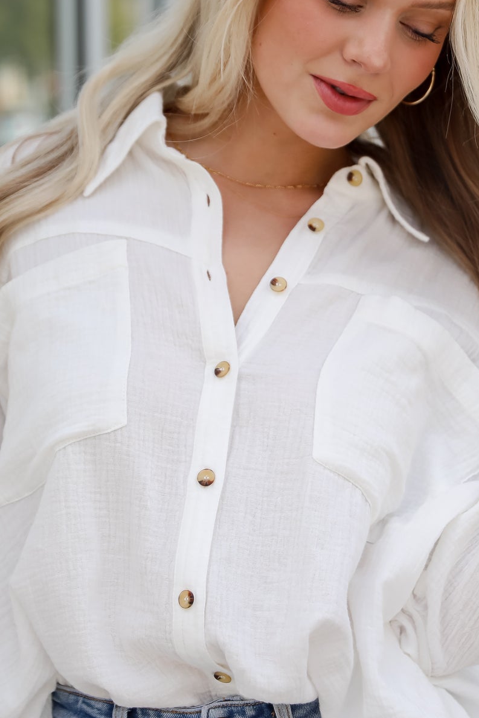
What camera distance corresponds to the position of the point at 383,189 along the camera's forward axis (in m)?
1.60

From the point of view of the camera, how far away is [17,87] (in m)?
3.30

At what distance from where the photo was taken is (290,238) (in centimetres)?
152

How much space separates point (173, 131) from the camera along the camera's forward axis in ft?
5.44

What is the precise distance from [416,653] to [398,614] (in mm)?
48

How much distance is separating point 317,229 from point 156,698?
0.56 metres

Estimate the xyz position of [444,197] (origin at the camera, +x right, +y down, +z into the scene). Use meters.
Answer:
(0.26, -0.20, 1.65)

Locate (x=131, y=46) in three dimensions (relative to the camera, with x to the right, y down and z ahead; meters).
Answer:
(-0.14, -0.40, 1.71)

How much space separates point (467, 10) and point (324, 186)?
0.32 meters

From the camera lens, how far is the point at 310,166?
1.65m

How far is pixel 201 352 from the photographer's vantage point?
1.41m

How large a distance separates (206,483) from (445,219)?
0.51 m

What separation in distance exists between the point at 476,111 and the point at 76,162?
1.53 feet

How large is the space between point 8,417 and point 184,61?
1.73 ft

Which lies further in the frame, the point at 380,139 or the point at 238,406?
the point at 380,139

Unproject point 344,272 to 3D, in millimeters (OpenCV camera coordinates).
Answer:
(122, -101, 1521)

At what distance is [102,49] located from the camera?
4.41 meters

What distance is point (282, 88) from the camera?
151cm

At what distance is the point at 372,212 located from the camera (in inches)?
62.9

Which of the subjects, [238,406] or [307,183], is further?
[307,183]
